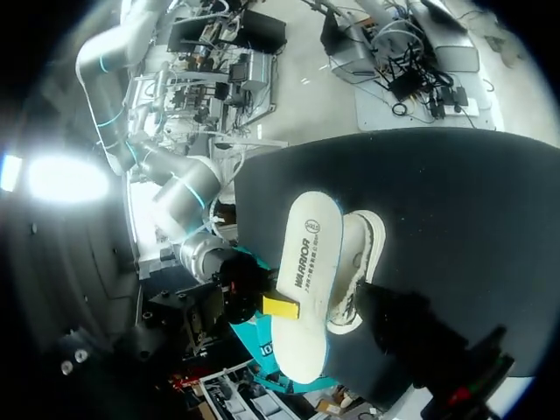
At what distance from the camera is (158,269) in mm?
1301

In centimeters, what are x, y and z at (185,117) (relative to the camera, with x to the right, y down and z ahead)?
(-181.4, -176.8, 264.6)

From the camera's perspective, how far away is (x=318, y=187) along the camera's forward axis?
1.235 feet

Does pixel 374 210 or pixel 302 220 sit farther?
pixel 374 210

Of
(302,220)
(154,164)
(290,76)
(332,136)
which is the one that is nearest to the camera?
(302,220)

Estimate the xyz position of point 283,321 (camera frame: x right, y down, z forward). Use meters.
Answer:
(-0.002, 0.126, 0.193)

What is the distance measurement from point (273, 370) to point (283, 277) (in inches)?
19.16

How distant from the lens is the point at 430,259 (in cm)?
20.7

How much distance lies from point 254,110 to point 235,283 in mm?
1959

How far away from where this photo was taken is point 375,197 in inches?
10.91

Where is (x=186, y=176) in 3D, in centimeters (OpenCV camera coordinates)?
(-18.8, -7.4, 30.9)

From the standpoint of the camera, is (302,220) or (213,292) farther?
(302,220)

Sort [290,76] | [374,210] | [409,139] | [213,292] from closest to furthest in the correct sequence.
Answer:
[213,292] → [409,139] → [374,210] → [290,76]

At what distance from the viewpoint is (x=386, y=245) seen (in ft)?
0.887

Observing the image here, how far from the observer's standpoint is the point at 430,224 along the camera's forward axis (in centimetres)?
20.6

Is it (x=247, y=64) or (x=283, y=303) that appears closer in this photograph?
(x=283, y=303)

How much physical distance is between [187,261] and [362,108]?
1.064 metres

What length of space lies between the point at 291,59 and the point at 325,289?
182.5cm

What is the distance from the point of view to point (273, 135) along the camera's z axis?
1605 mm

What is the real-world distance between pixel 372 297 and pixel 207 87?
350.5cm

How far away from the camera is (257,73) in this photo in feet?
4.493

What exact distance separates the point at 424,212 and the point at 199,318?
28.4 cm

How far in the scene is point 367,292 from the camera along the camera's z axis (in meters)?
0.086
